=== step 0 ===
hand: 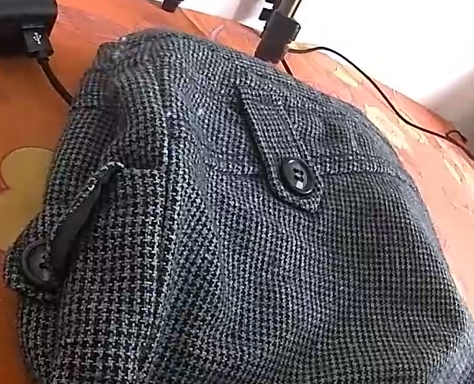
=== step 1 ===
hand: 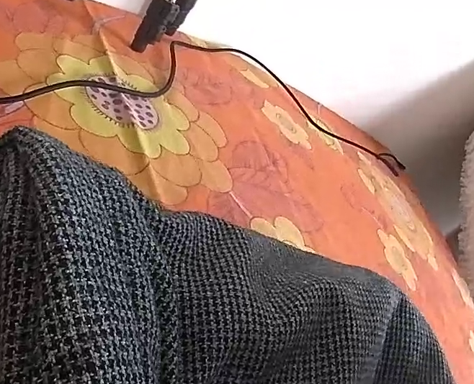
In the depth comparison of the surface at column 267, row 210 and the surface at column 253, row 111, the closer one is the surface at column 267, row 210.
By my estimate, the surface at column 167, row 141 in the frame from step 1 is 28.7 centimeters from the camera.
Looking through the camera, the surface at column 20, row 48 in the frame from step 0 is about 21.4 centimeters away.
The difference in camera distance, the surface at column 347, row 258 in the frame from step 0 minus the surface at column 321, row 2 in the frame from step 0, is -26.9 centimeters.
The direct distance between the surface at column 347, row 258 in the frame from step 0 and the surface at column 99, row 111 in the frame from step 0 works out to 11.9 centimeters.
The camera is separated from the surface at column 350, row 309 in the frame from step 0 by 17.3 centimeters.
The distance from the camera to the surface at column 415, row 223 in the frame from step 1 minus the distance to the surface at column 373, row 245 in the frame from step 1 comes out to 18.1 centimeters.
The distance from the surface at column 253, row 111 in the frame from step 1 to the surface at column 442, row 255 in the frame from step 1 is 38.5 centimeters.
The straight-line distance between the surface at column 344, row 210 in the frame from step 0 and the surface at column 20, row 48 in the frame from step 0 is 18.5 centimeters.
